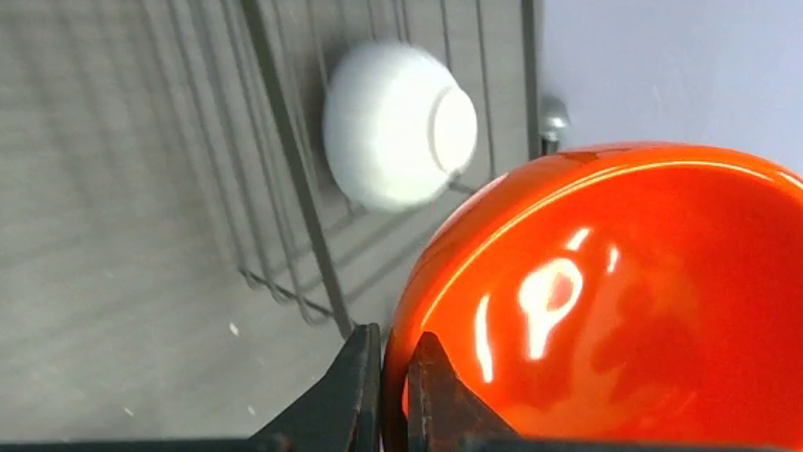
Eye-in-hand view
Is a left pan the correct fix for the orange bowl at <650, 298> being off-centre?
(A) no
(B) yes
A
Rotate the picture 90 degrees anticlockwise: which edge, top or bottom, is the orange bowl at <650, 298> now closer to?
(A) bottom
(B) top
B
